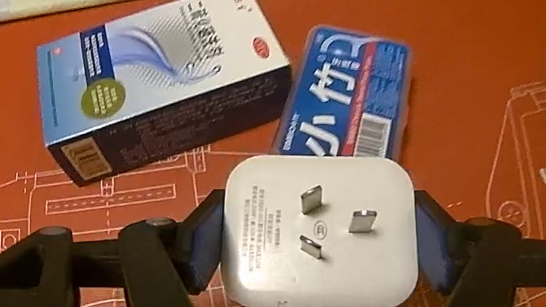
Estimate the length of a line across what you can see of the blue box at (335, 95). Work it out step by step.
True span ≈ 5.2 cm
Endpoints: (294, 87), (406, 110)
Span in the image = sqrt((406 - 294)^2 + (110 - 87)^2) = 114 px
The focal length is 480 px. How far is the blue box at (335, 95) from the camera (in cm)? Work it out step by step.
Distance = focal length * true span / span in the image = 480 * 5.2 / 114 = 21.9 cm
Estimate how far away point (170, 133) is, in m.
0.21
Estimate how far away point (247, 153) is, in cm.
23.3
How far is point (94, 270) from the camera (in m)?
0.09
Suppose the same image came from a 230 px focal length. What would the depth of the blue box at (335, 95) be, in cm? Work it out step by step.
Distance = focal length * true span / span in the image = 230 * 5.2 / 114 = 10.5 cm
